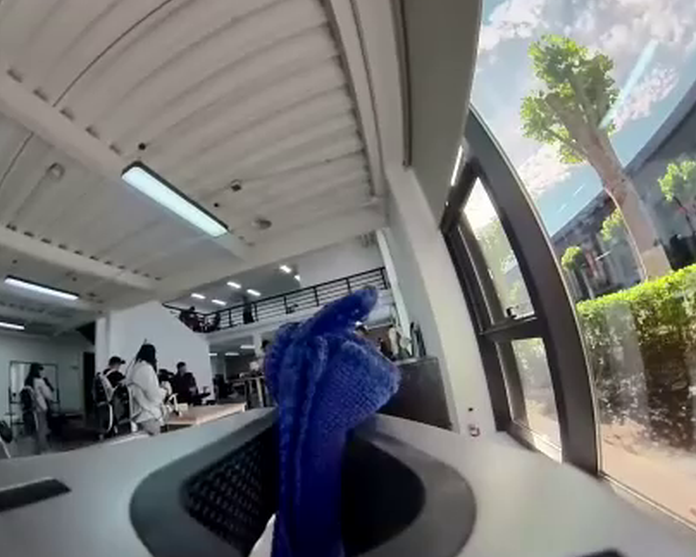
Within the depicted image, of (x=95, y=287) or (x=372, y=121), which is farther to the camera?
(x=95, y=287)

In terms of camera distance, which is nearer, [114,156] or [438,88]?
[438,88]

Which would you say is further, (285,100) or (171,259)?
(171,259)

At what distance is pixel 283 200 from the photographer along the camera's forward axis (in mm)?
2880

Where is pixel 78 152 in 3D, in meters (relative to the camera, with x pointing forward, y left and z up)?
(1.178, 1.921, 0.943)

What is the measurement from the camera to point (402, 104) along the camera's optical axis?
1641mm

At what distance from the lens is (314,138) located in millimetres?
2148

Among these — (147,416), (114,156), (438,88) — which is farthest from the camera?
(147,416)

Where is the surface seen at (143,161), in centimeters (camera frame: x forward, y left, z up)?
(170.9, 172.1, 103.0)

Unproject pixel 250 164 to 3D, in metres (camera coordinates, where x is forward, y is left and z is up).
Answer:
(2.212, 0.891, 1.080)

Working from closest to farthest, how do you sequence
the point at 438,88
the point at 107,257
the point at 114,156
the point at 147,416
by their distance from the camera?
the point at 438,88
the point at 114,156
the point at 147,416
the point at 107,257

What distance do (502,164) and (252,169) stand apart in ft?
6.852

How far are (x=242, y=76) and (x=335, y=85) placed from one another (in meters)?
0.687

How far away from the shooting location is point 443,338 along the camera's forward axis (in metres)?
1.832

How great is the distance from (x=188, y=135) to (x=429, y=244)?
2.118 metres

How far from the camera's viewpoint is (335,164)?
254.7 cm

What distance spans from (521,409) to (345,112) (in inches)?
101.27

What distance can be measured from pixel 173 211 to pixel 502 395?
9.778ft

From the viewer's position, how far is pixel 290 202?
2.952 metres

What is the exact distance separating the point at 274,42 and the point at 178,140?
108.1 cm

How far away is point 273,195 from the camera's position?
274.0cm

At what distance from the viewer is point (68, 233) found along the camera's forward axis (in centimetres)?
202.4

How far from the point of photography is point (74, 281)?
115.86 inches
